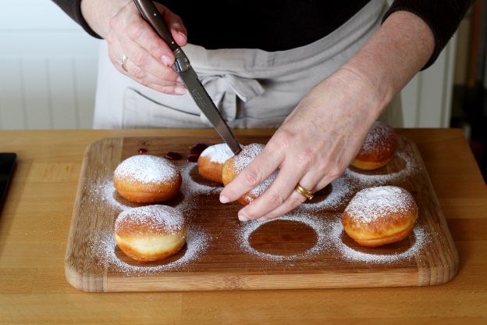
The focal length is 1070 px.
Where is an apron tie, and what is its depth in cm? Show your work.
Location: (229, 93)
Opposite edges: (210, 96), (263, 87)
Size in the image = sqrt((263 - 210)^2 + (96 - 87)^2) = 54 px
True size ≈ 7.0 cm
Distance = focal length * true size / size in the image = 1070 * 7.0 / 54 = 138.7 cm
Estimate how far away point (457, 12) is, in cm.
124.6
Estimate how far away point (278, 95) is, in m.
1.411
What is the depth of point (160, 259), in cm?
112.3
